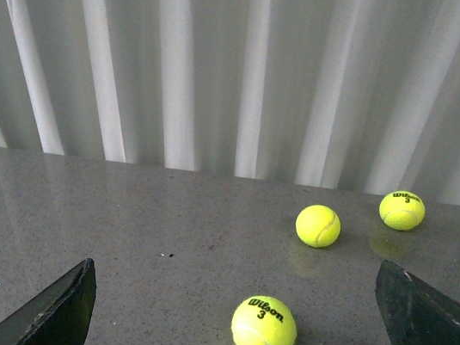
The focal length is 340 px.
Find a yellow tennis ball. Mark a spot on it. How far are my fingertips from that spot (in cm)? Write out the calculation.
Where the fingertips would meet: pixel (231, 274), depth ≈ 10.2 cm
Yellow tennis ball: pixel (264, 328), depth ≈ 34.3 cm
Forward = object depth - fingertip depth = 34.3 - 10.2 = 24.1 cm
Right of the fingertips ≈ 5.4 cm
Down from the fingertips ≈ 10.5 cm
Straight-line distance = √(forward² + right² + down²) = √(24.1² + 5.4² + 10.5²) = 26.8 cm
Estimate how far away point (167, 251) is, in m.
0.52
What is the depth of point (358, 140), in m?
0.66
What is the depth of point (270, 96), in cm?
64.1
